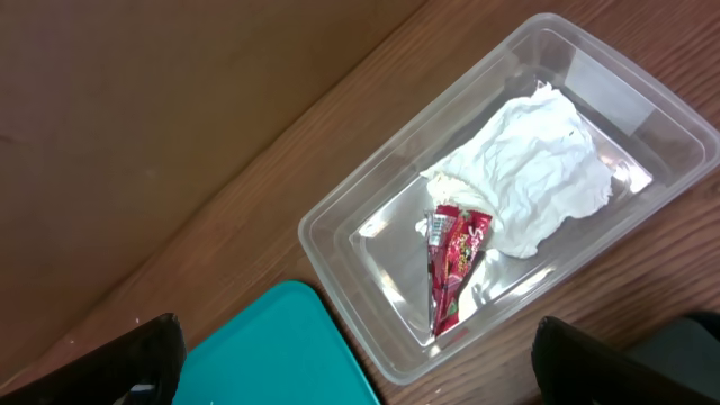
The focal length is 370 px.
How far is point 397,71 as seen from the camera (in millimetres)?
492

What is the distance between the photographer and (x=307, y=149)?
1.722ft

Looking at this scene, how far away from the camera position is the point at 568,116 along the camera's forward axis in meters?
0.38

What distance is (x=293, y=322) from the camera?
0.47 metres

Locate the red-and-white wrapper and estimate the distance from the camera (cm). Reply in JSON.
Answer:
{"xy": [452, 264], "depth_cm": 36.2}

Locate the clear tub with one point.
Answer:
(335, 270)

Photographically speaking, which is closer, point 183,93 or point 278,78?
point 183,93

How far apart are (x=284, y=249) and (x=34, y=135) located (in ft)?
0.97

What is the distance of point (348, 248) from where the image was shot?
0.47m

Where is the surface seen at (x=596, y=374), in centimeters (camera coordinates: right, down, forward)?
(4.7, 3.4, 7.0)

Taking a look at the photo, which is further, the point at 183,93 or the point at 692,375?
the point at 183,93

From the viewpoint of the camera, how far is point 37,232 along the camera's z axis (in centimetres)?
44.6

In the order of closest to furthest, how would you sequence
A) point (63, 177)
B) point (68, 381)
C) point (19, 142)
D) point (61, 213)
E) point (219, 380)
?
point (68, 381)
point (19, 142)
point (63, 177)
point (61, 213)
point (219, 380)

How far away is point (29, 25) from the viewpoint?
0.29m

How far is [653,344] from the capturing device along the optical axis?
32.7cm

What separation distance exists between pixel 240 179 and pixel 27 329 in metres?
0.43

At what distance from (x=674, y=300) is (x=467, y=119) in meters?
0.26

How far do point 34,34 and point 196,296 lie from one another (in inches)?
15.03

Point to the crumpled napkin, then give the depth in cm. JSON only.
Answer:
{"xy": [529, 179], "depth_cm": 37.0}

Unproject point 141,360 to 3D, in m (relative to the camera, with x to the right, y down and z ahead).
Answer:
(-0.046, 0.034, 0.077)
